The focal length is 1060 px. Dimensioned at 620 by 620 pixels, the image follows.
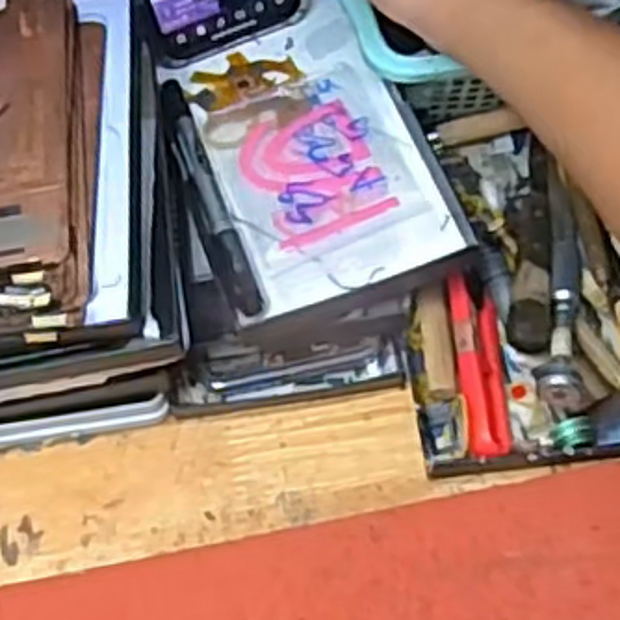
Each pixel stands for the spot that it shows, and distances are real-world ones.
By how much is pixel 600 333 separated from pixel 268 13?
209mm

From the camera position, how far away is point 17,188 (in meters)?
0.403

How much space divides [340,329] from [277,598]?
112mm

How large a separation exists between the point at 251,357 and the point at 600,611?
16.6cm

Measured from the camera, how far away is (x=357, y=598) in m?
0.399

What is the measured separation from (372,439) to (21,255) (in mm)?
159

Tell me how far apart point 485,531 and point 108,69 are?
0.238m

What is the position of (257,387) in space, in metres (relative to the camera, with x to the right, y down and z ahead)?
(-0.023, 0.032, 0.449)

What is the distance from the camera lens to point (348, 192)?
1.463 ft

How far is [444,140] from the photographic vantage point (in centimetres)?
49.6

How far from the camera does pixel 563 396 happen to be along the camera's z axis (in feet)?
1.324

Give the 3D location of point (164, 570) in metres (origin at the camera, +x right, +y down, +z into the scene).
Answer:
(-0.056, 0.098, 0.409)

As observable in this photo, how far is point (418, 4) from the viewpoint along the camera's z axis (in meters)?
0.405

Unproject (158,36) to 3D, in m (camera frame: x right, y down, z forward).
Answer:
(-0.070, -0.127, 0.479)

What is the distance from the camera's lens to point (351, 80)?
1.560 feet

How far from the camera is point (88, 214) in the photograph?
0.402 meters

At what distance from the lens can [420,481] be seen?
0.428 m

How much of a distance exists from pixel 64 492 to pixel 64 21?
197mm
